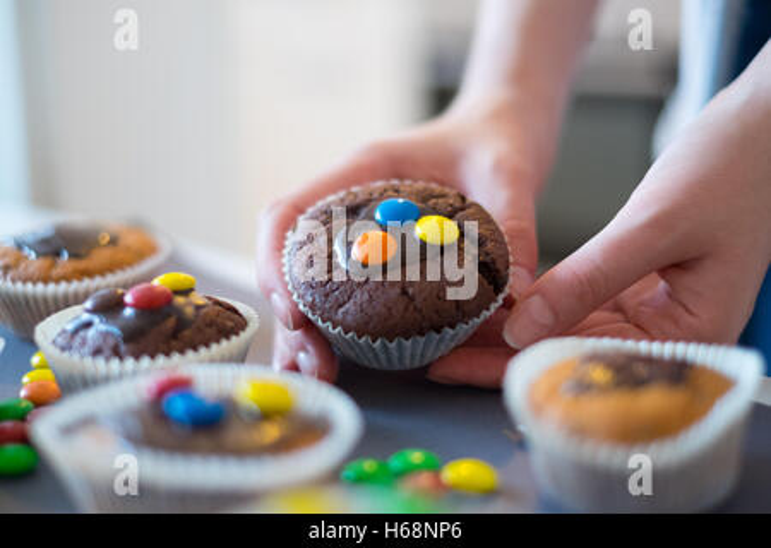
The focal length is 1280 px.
1. What size is the paper baking cup seen at (189, 470) along its longest edge? No need to be exact.
7 cm.
2. I need the width of the muffin held in hand seen at (396, 271). No need to be exact.
6 cm.
